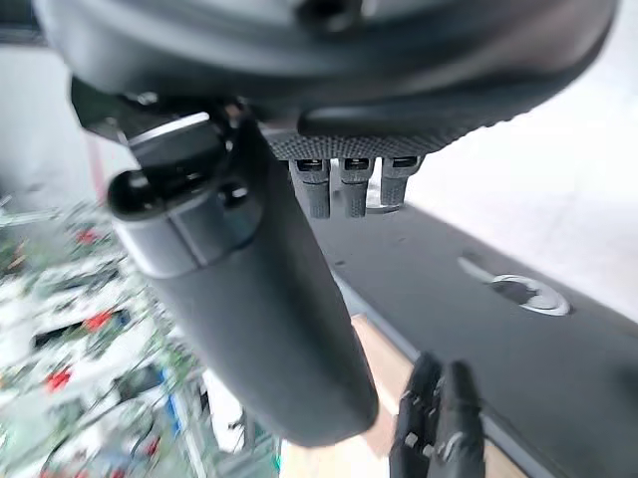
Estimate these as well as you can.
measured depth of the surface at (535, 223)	615mm
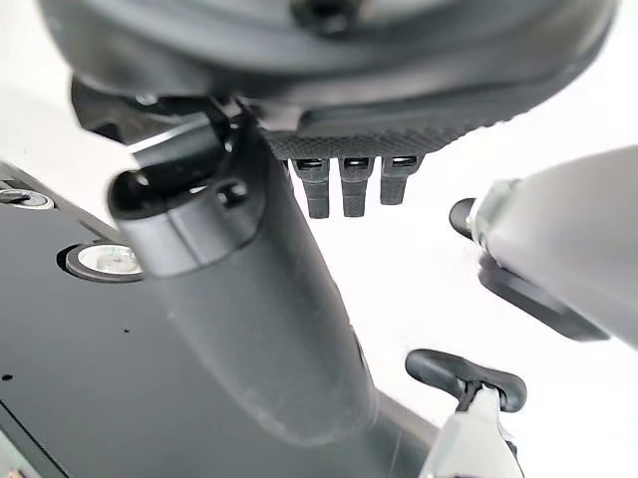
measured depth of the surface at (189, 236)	52mm
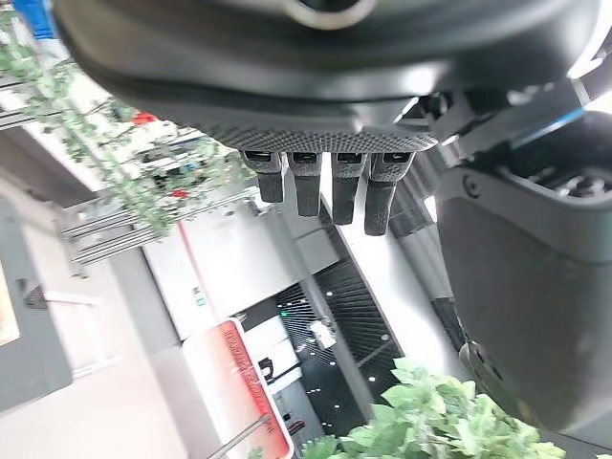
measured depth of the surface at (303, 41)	46mm
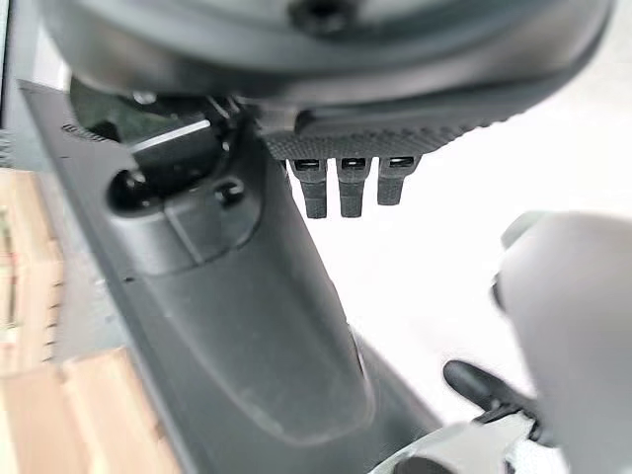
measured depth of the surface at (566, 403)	146mm
